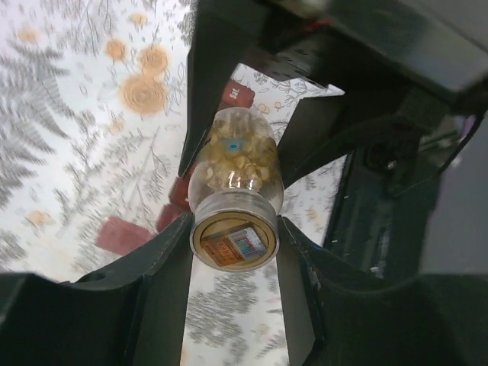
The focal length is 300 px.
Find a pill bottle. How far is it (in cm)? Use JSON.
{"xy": [236, 183], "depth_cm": 14.0}
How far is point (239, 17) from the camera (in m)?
0.090
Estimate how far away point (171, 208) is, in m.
0.271
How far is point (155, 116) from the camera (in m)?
0.305
